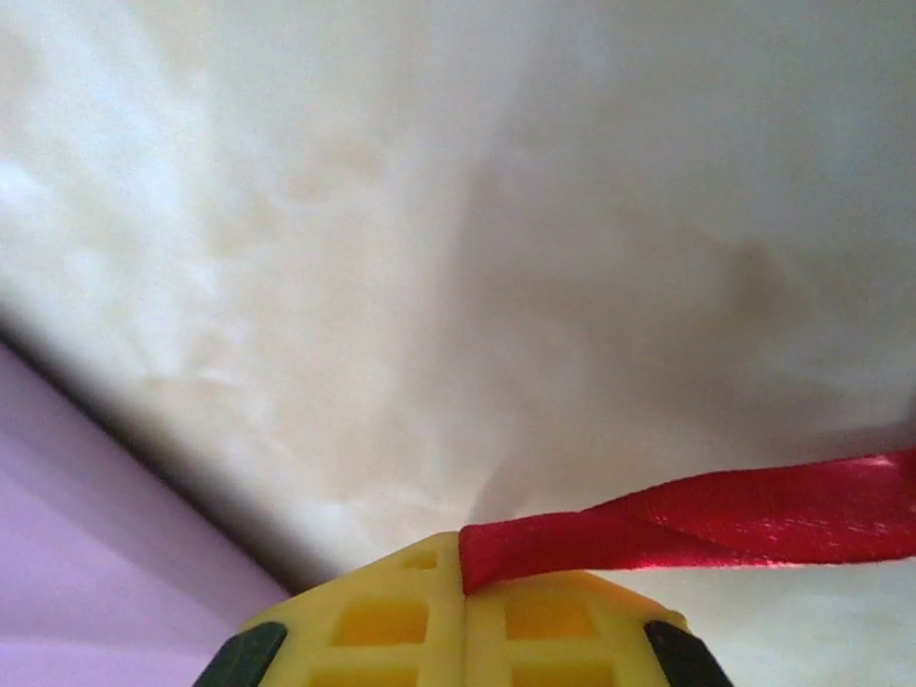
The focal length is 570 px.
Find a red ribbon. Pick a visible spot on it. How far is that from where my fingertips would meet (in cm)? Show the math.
Where the fingertips would meet: at (462, 562), depth ≈ 9.3 cm
Red ribbon: at (835, 511), depth ≈ 7.2 cm
Ahead = object depth - fingertip depth = 7.2 - 9.3 = -2.1 cm
Right of the fingertips ≈ 4.8 cm
Down from the fingertips ≈ -1.4 cm
Distance = sqrt(ahead^2 + right^2 + down^2) = sqrt((-2.1)^2 + 4.8^2 + (-1.4)^2) = 5.4 cm
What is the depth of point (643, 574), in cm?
10.0
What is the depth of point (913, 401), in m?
0.065
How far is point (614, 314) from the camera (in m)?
0.075
